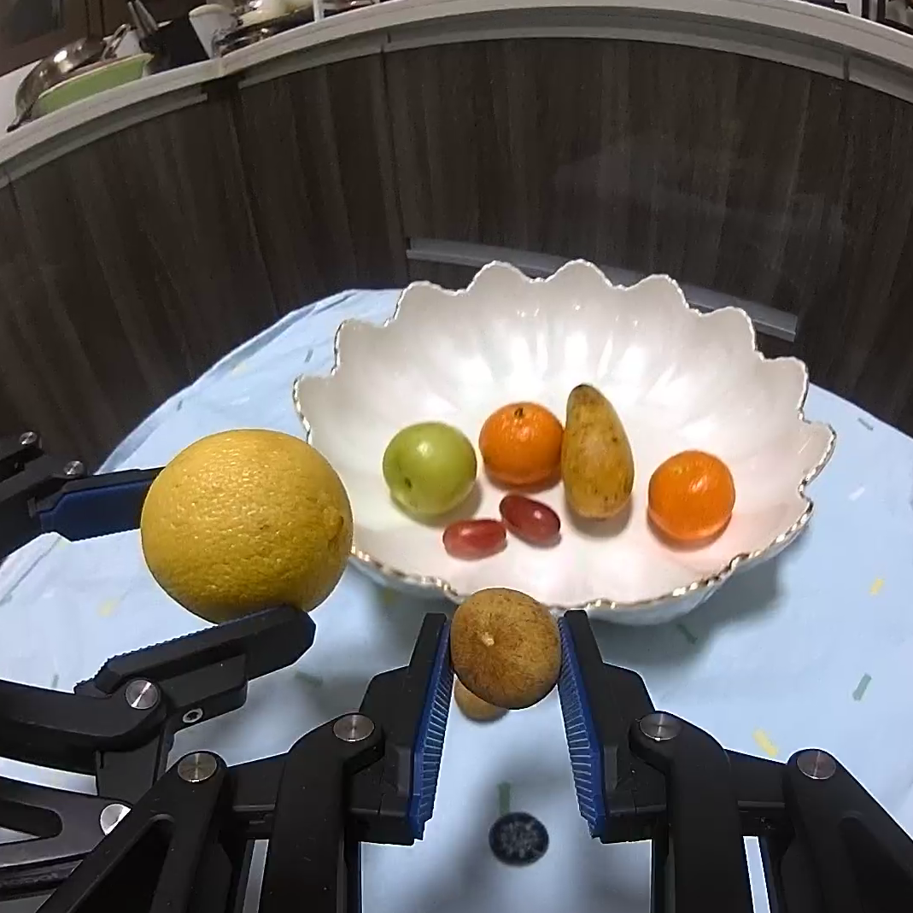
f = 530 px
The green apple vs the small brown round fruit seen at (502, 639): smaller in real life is the small brown round fruit.
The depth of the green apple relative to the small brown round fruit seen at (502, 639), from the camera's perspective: farther.
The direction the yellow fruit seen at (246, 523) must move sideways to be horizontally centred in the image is right.
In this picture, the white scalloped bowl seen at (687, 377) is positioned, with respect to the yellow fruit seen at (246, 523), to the right.
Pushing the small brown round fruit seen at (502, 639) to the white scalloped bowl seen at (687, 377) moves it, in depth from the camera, farther
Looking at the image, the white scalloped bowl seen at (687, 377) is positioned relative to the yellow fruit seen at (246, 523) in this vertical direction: up.
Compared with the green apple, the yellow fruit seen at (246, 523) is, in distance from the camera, closer.
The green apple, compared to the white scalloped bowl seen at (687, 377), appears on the left side in the image.
